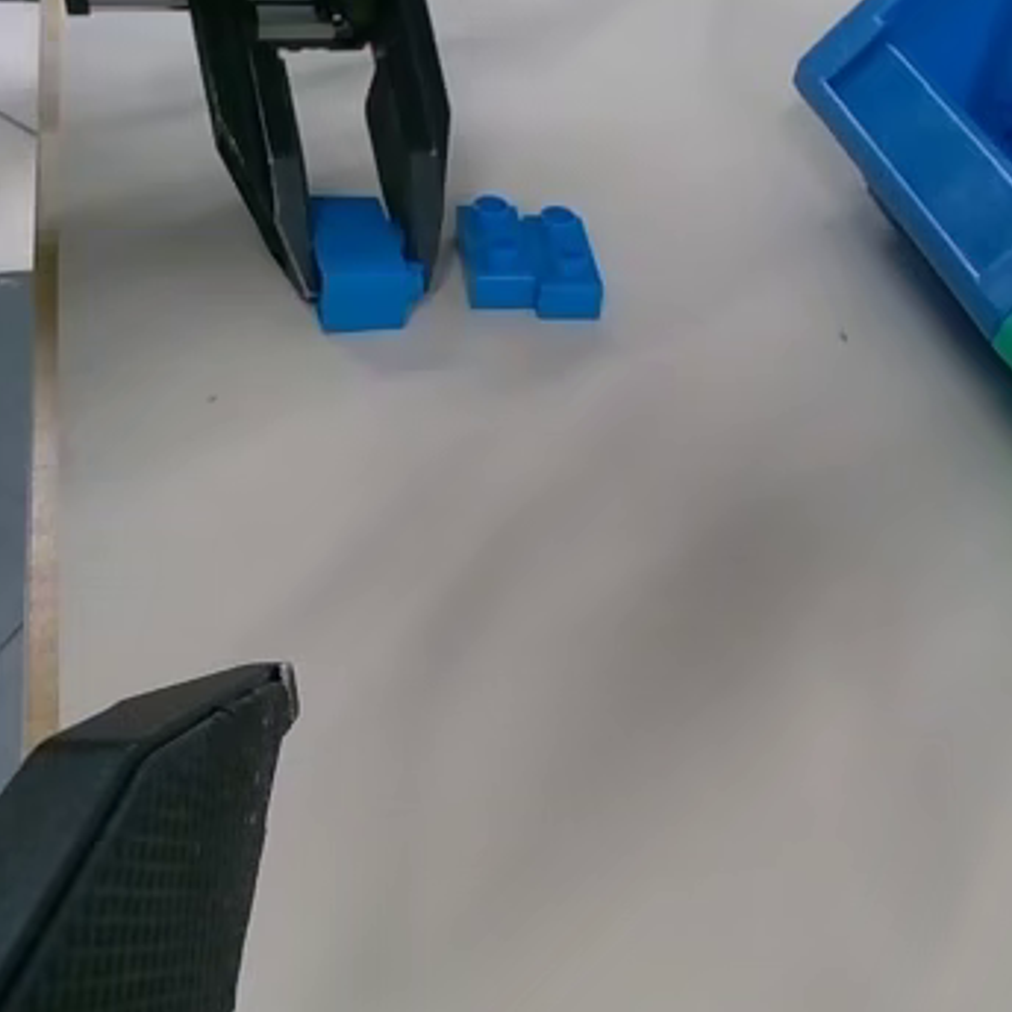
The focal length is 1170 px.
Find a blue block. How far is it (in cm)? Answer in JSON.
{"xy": [369, 280], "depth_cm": 25.6}
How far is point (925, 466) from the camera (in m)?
0.264
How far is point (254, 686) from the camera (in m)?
0.091
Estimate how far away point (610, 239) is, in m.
0.306
